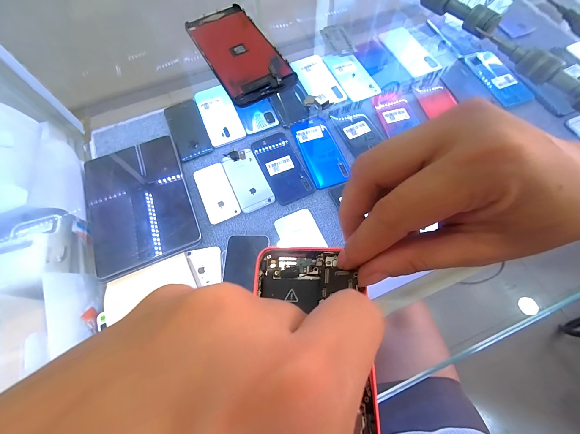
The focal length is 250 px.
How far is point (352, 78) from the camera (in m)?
0.567
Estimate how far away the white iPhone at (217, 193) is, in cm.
47.6
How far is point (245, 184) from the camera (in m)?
0.478
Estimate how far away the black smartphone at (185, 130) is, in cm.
53.7
